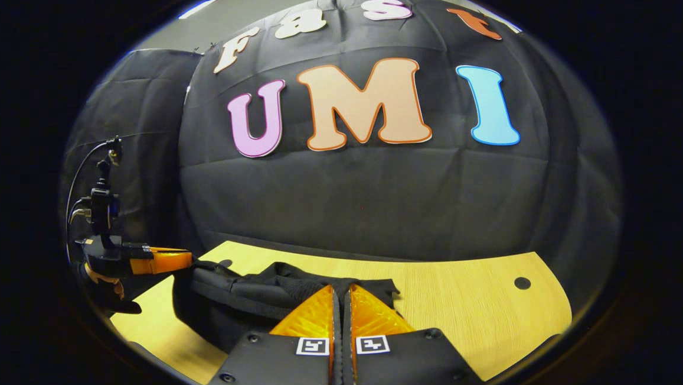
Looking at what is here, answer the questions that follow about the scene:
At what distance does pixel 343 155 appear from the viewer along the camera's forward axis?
54.8 cm

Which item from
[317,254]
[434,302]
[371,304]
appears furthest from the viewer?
[317,254]

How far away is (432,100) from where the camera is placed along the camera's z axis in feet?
1.47

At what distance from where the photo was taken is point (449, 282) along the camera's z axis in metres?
0.41

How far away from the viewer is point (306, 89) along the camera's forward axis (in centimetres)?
52.5

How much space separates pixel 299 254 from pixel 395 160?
458mm

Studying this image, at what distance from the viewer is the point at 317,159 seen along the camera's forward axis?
1.872 feet

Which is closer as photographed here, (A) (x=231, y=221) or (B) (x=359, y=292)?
(B) (x=359, y=292)

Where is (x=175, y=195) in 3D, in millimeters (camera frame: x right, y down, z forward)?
(-908, -23, 776)

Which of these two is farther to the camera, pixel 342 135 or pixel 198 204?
pixel 198 204

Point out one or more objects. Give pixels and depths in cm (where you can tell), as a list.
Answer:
- table (471,317): 27.2 cm
- garment (241,298)

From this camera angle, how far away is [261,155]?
2.030 ft

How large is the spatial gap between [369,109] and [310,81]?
21.7cm

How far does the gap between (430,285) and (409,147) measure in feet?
1.38

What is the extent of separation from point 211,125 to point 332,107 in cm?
54.9

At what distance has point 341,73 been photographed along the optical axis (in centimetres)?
48.6

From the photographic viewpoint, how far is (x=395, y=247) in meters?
0.57

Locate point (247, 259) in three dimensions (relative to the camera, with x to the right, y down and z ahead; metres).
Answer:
(-0.339, 0.260, 0.598)
